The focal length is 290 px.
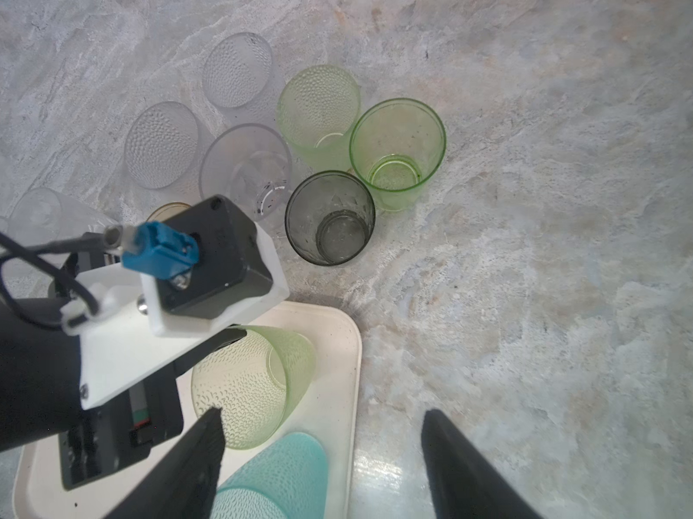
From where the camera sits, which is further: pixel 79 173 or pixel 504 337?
pixel 79 173

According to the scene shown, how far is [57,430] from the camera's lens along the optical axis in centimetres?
11.1

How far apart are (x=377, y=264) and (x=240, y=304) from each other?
0.204 metres

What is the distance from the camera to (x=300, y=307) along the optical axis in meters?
0.297

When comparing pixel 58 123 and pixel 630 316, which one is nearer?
pixel 630 316

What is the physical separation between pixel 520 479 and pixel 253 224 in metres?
0.298

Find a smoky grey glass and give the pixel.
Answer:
(329, 217)

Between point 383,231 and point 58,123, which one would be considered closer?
point 383,231

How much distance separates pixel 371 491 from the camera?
27.1 cm

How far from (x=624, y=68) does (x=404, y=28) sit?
0.212m

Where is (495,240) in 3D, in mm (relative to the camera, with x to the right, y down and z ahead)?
(139, -17, 288)

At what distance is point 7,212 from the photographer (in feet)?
1.266

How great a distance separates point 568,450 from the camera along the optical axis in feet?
0.841

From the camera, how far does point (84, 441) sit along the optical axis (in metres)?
0.120

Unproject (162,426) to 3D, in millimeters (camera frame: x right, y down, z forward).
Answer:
(-81, 69, 122)

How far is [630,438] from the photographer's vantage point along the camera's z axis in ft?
0.828

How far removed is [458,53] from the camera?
32.0cm

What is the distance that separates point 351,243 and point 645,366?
0.261 metres
